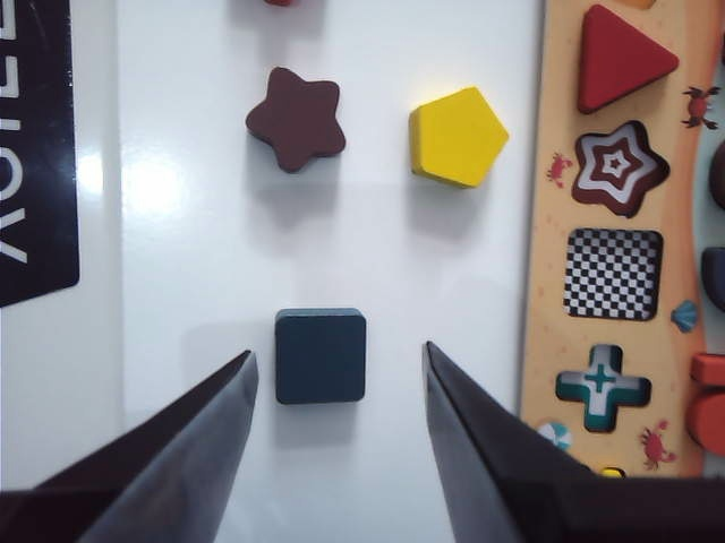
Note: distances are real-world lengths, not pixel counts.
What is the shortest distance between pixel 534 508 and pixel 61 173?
0.19 m

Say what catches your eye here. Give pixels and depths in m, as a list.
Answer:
- star cut-out [614, 169]: 0.204 m
- cube [320, 356]: 0.191 m
- cross cut-out [603, 388]: 0.216 m

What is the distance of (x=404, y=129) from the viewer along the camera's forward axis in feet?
0.67

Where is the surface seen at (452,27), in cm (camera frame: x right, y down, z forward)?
(3.2, -9.4, 20.1)

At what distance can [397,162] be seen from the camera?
0.668 feet

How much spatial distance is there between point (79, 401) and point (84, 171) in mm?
84

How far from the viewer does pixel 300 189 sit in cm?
19.9

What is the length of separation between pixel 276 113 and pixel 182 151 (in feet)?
0.12

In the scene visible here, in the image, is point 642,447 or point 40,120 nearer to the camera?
point 40,120

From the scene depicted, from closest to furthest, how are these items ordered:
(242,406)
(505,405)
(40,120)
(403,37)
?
(242,406) → (40,120) → (403,37) → (505,405)

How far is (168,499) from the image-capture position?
71 mm

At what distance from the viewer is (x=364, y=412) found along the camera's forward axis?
0.694 feet

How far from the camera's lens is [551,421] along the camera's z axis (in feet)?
0.71

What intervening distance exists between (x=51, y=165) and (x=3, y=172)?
15mm

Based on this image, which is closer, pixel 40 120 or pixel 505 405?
pixel 40 120

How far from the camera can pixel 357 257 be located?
0.673ft

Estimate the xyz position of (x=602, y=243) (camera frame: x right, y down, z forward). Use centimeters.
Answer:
(9.3, -1.0, 20.6)

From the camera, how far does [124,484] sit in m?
0.06
